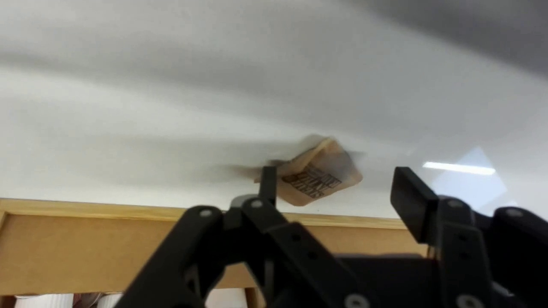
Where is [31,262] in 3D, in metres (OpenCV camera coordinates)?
(-0.125, 0.055, 0.161)

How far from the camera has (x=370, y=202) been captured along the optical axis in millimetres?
231

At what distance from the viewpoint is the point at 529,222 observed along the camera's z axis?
0.363 feet

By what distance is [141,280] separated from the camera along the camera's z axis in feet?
0.275

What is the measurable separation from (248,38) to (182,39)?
0.023 m

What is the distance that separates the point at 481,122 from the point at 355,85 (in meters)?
0.083

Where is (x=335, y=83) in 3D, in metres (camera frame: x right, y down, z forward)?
(0.025, -0.031, 0.135)

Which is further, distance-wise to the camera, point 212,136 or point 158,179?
point 158,179

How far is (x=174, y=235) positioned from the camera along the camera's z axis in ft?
0.338

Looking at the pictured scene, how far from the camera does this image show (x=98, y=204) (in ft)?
0.613

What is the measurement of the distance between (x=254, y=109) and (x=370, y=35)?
57 mm

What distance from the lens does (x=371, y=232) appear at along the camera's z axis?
0.248 m

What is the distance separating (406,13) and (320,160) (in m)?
0.082

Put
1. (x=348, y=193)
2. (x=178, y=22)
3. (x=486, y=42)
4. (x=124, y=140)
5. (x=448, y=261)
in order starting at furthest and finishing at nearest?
(x=348, y=193), (x=124, y=140), (x=486, y=42), (x=178, y=22), (x=448, y=261)

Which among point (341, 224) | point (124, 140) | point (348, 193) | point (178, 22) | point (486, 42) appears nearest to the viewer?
point (178, 22)

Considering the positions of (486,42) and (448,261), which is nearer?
(448,261)

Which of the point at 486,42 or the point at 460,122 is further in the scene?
the point at 460,122

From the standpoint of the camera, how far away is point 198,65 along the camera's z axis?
12.0 centimetres

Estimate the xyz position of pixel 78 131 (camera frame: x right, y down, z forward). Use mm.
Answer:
(-89, -11, 141)

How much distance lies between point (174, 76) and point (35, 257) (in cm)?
12.5

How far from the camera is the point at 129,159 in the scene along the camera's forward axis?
16.1 centimetres

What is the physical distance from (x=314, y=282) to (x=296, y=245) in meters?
0.018

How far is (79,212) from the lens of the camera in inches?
7.10
